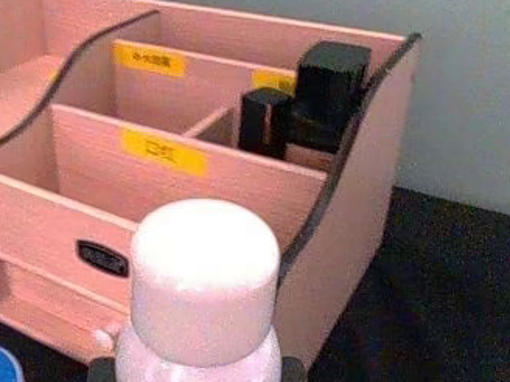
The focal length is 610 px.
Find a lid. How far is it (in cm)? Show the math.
Pixel: (204, 261)
Endpoints: (205, 199), (205, 365)
Size in pixels = 365 - 199 = 166 px
Physical size: about 3.7 cm
Depth = focal length * physical size / size in pixels = 610 * 3.7 / 166 = 13.6 cm
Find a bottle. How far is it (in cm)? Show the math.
Pixel: (196, 347)
Endpoints: (115, 357), (278, 354)
Size in pixels = sqrt((278 - 115)^2 + (357 - 354)^2) = 163 px
Physical size: about 3.8 cm
Depth = focal length * physical size / size in pixels = 610 * 3.8 / 163 = 14.2 cm
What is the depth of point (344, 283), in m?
0.325
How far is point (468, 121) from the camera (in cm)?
42.4
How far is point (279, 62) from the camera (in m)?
0.373
